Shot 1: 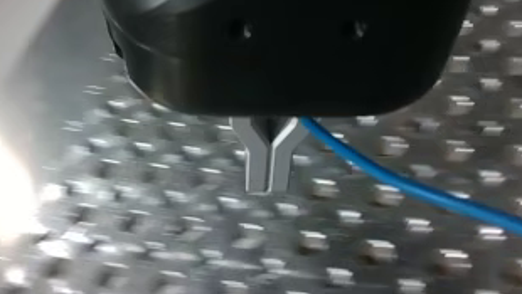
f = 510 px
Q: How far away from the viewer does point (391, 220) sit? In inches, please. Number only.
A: 6.3
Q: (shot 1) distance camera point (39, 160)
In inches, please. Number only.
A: 7.7
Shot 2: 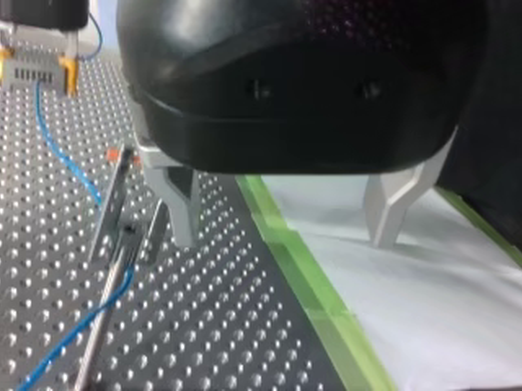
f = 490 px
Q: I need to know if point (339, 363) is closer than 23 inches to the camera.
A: Yes
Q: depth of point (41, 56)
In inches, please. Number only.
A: 15.2
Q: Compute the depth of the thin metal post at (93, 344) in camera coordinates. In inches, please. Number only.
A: 10.5
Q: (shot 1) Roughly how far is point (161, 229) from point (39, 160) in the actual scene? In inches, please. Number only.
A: 2.5
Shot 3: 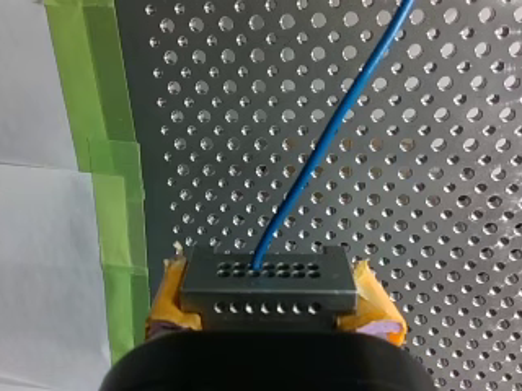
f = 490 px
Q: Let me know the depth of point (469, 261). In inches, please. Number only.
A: 14.2
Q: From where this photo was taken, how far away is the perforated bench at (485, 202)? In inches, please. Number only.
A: 13.4
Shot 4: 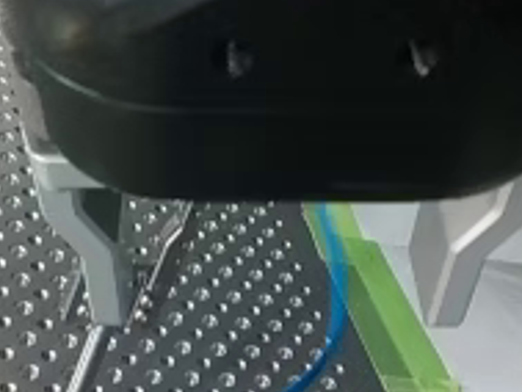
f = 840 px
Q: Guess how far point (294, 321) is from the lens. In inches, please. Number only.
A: 18.6
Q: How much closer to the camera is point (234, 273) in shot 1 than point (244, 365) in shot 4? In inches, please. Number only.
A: 10.8
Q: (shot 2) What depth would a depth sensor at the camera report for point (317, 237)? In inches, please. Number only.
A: 21.9
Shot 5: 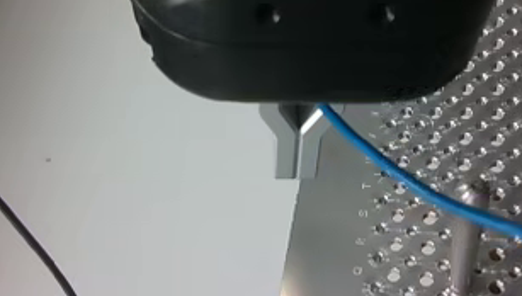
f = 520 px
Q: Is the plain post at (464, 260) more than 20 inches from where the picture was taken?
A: No
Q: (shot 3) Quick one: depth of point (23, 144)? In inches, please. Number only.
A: 15.0
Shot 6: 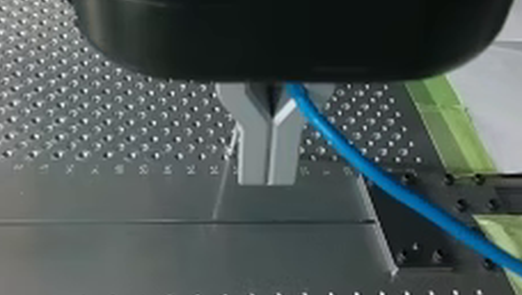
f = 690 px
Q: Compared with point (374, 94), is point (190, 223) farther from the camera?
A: No
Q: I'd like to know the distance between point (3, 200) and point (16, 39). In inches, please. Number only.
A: 7.9
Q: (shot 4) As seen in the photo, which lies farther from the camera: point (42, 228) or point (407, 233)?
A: point (407, 233)
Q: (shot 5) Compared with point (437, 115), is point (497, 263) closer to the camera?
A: Yes
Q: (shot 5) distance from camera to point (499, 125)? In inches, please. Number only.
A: 14.0
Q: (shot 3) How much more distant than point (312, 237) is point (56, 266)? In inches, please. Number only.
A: 2.2
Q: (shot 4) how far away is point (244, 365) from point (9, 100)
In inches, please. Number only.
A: 9.3
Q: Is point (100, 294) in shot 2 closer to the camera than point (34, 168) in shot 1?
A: No
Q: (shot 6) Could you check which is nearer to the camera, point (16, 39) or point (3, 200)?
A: point (3, 200)
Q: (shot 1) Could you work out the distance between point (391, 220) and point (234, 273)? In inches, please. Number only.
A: 2.0
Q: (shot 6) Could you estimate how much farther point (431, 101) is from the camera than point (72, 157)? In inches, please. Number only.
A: 5.8
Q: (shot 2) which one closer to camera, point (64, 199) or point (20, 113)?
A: point (64, 199)
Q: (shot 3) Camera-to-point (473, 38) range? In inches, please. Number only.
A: 11.9
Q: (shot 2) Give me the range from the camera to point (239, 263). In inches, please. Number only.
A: 17.9
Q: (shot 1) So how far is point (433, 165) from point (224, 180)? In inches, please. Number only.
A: 2.7
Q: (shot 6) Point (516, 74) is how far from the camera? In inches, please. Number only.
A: 30.7
